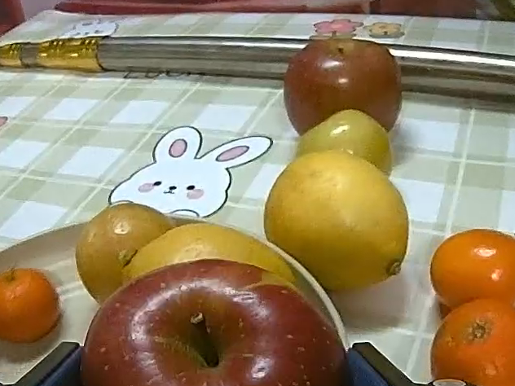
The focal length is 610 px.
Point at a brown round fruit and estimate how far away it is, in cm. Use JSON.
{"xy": [124, 228], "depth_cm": 24.3}
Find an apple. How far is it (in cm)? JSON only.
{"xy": [214, 379], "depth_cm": 12.2}
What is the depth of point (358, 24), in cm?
49.3
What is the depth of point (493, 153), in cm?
31.3
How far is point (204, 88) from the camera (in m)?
0.437
